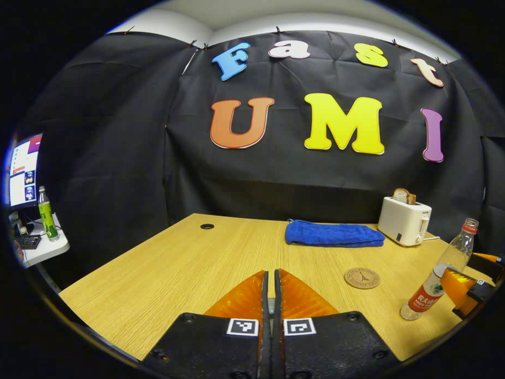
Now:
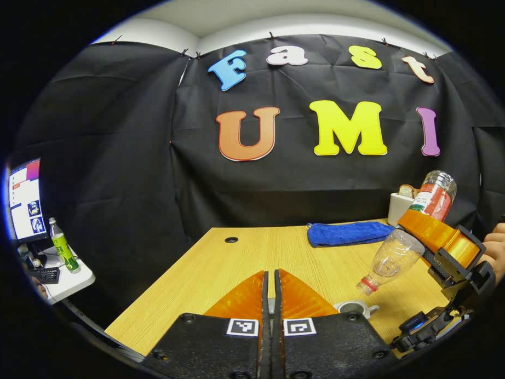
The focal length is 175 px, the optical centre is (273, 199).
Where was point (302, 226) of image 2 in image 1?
[282, 221]
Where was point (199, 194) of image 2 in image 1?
[186, 180]
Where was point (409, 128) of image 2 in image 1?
[412, 129]
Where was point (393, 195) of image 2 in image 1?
[386, 199]
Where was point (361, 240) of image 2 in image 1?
[342, 243]
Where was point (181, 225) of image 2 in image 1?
[165, 207]
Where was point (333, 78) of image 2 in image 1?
[334, 72]
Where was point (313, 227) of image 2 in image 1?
[293, 223]
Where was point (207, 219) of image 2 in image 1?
[191, 204]
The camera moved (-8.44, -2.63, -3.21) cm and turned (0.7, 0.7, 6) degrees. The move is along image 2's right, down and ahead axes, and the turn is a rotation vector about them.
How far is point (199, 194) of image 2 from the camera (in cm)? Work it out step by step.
In image 1: (186, 180)
Lens distortion: too large to triangulate
Estimated depth ≈ 83.1 cm
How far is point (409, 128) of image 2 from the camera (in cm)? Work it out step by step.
In image 1: (412, 129)
Lens distortion: too large to triangulate
Estimated depth ≈ 60.8 cm
